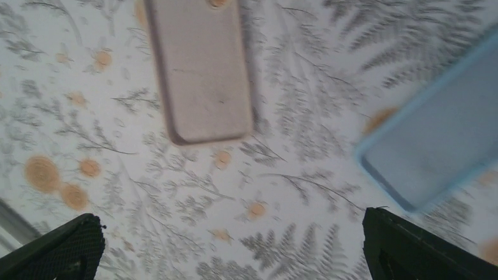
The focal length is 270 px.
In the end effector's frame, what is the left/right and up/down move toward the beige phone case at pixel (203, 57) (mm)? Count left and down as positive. 28, -27
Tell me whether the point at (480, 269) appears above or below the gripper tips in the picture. below
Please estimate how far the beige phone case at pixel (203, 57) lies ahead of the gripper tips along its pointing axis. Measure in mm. 160
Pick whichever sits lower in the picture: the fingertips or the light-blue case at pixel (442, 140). the fingertips
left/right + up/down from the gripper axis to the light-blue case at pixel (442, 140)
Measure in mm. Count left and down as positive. -164, 28
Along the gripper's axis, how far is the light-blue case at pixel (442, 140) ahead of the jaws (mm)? 123
